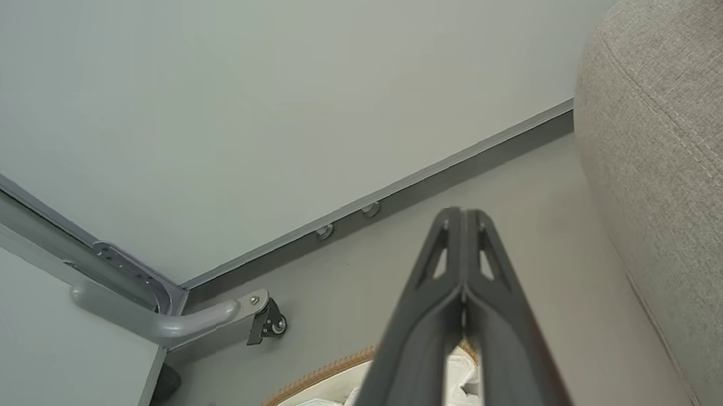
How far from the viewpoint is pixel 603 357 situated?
1.515 feet

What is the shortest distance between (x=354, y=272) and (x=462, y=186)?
9.49 inches

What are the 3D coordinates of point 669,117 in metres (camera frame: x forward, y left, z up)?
(0.225, -0.176, 0.049)

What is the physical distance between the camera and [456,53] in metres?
0.607

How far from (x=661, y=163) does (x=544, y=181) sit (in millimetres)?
460

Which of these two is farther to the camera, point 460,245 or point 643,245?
point 643,245

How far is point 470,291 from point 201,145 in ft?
2.291

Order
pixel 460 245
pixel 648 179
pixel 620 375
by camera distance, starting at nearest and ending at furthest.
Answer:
1. pixel 460 245
2. pixel 648 179
3. pixel 620 375

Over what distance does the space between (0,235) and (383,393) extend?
0.797 meters

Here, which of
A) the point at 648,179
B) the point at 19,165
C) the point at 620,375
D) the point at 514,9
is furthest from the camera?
the point at 19,165

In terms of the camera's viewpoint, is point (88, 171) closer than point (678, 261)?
No

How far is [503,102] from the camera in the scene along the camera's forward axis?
2.153 ft

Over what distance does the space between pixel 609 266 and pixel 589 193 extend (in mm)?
132

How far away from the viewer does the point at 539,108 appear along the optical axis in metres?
0.661

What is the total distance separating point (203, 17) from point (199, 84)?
0.313ft

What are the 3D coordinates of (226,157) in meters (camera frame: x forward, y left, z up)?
(0.733, 0.203, 0.071)

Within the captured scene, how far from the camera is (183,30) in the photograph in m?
0.601

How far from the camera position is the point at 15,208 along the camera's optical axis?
766 mm

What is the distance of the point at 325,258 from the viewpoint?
2.843 ft

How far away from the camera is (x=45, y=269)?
2.371 feet

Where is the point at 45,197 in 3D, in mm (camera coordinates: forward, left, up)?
(788, 489, 10)

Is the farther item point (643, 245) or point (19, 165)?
point (19, 165)

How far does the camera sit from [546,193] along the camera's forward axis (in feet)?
2.146
